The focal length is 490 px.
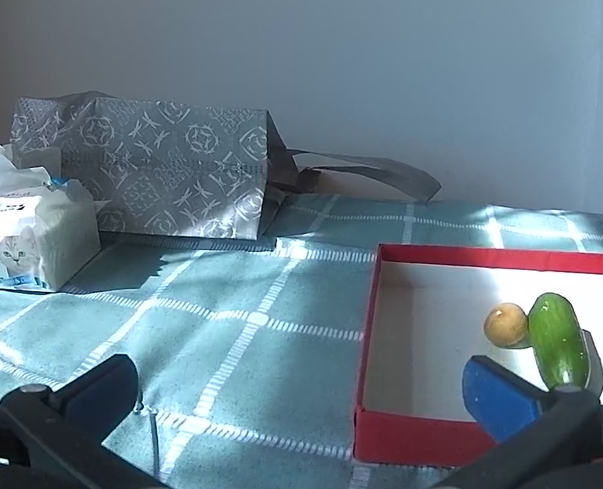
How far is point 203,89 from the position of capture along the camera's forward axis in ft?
2.384

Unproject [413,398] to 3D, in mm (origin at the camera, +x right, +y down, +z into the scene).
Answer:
(61, 85, 256)

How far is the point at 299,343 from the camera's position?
31.3cm

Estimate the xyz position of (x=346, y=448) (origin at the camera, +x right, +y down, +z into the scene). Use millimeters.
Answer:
(22, 100, 228)

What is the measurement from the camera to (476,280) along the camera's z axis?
0.355m

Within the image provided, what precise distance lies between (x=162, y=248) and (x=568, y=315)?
34.5 centimetres

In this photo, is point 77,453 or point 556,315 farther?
point 556,315

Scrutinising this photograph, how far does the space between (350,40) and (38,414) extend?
66.4cm

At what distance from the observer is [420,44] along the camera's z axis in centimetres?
63.0

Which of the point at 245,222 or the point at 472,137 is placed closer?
the point at 245,222

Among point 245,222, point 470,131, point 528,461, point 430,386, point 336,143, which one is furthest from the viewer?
point 336,143

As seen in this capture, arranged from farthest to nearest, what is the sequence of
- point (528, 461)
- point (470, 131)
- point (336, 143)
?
point (336, 143)
point (470, 131)
point (528, 461)

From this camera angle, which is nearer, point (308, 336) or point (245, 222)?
point (308, 336)

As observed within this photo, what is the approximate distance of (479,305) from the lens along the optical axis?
13.12 inches

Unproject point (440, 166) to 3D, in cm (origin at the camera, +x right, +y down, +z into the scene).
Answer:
(20.1, -11.3, 68.9)

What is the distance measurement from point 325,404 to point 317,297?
0.116 m

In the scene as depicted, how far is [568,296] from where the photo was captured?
1.088ft

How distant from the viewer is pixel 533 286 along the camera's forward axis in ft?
1.126

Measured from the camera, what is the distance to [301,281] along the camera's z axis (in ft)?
1.264

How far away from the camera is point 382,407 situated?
9.86 inches

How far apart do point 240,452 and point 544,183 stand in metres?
0.611

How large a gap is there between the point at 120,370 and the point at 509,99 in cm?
65.4

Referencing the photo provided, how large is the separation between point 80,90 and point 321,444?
0.767 m
